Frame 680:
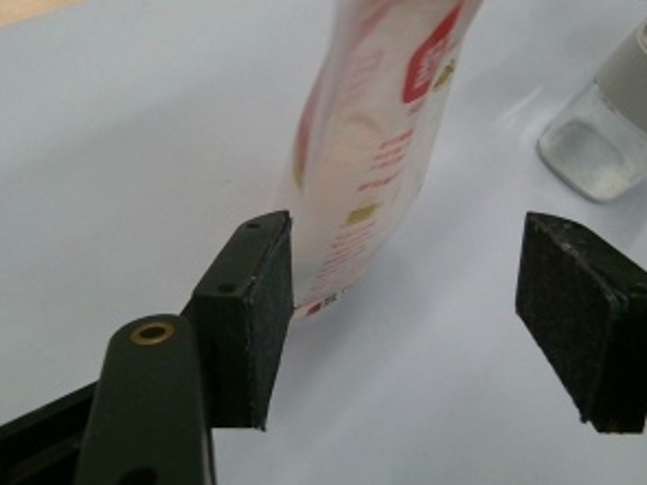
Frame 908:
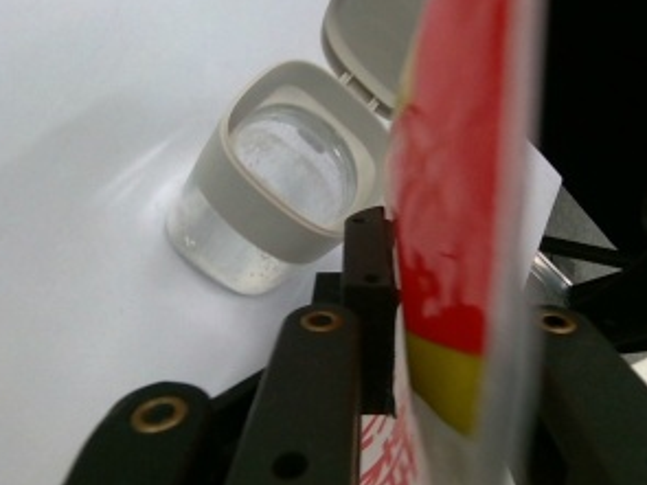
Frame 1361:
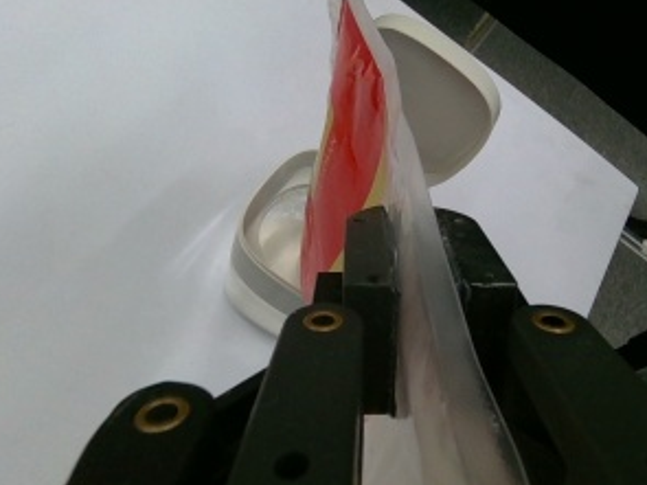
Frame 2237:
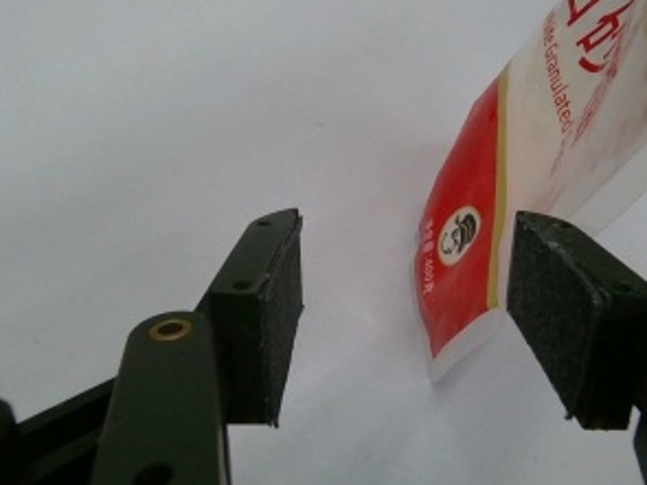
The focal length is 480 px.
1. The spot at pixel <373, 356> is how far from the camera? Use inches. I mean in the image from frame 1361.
3.3 inches
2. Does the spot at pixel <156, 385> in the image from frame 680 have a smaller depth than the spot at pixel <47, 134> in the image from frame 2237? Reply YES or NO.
YES
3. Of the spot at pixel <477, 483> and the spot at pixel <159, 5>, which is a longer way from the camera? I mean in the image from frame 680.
the spot at pixel <159, 5>
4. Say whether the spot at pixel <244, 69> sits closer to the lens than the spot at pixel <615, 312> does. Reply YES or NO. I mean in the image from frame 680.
NO
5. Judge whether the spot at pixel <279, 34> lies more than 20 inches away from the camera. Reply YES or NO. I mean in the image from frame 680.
NO
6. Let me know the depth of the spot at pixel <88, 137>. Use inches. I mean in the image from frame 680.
10.7 inches
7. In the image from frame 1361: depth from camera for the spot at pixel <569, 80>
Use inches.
51.3 inches
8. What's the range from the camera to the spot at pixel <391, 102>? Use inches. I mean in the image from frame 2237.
9.8 inches
